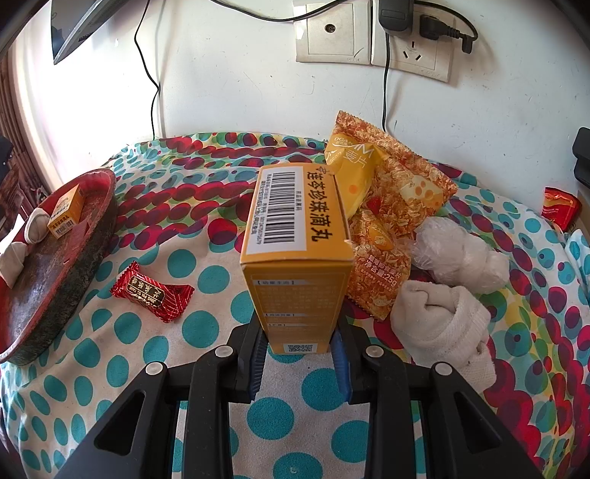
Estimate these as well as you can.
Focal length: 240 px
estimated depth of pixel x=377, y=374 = 0.066 m.
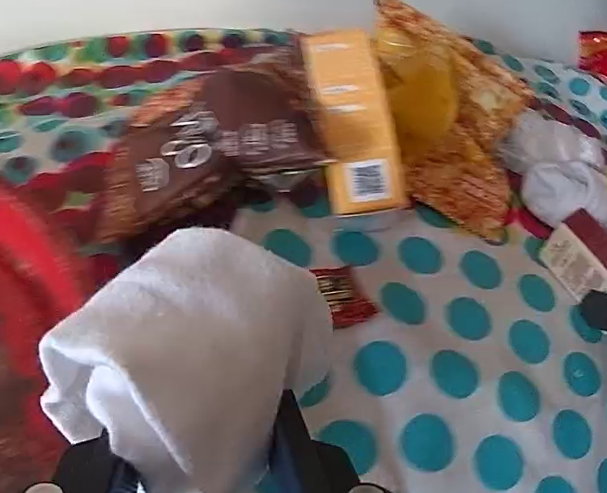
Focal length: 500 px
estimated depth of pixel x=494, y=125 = 0.288 m.
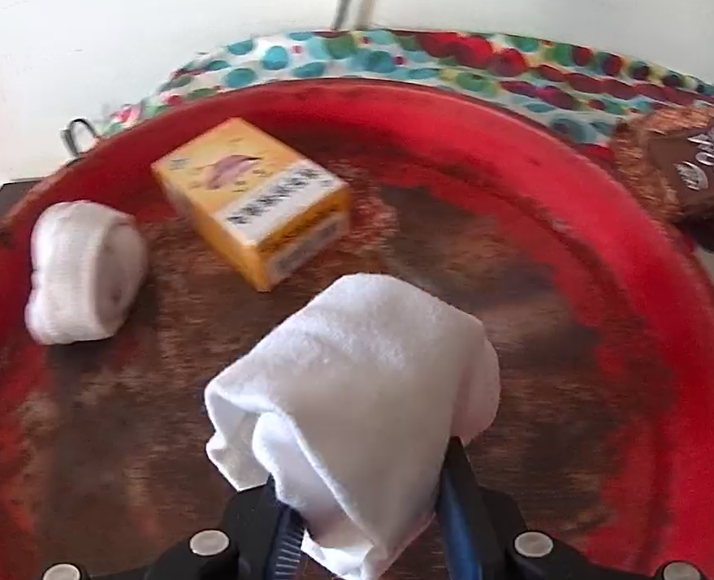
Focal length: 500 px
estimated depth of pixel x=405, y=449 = 0.093 m.
